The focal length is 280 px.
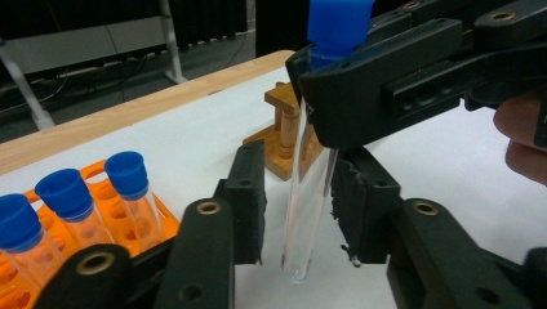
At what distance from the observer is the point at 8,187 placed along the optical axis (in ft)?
0.862

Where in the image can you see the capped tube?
[310, 193]

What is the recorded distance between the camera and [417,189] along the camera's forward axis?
0.280 m

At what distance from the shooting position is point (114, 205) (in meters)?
0.193

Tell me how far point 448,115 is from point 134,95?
1.678 m

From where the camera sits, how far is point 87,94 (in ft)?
5.390

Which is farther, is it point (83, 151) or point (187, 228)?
point (83, 151)

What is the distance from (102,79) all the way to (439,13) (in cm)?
210.4

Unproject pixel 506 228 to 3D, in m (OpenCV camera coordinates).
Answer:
(0.207, 0.065, 0.247)

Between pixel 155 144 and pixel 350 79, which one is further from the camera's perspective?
pixel 155 144

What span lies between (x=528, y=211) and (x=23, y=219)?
37.1cm

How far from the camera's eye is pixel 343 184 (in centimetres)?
8.7

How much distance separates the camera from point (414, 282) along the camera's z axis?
0.065 m

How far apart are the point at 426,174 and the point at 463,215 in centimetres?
5.6

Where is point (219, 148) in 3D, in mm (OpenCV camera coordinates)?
(-61, -7, 319)

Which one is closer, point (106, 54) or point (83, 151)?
point (83, 151)

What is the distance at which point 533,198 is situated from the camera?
27.7 cm

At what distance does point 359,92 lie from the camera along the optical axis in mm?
63
